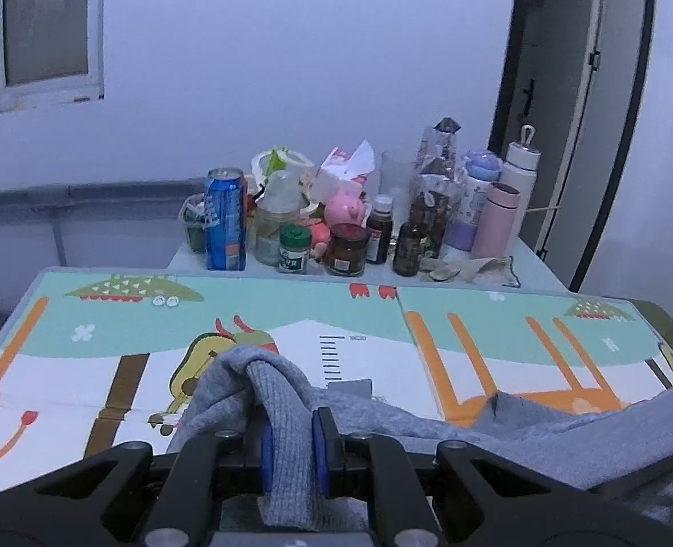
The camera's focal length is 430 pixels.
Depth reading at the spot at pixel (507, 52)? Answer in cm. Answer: Approx. 126.3 cm
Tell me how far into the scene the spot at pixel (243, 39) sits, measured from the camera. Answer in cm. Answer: Approx. 115.6 cm
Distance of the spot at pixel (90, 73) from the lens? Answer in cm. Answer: Approx. 119.0 cm
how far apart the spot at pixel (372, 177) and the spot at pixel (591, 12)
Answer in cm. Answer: Approx. 169.8 cm
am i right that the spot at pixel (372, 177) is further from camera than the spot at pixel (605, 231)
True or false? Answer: False
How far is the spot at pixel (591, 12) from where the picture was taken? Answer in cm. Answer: Approx. 146.2 cm
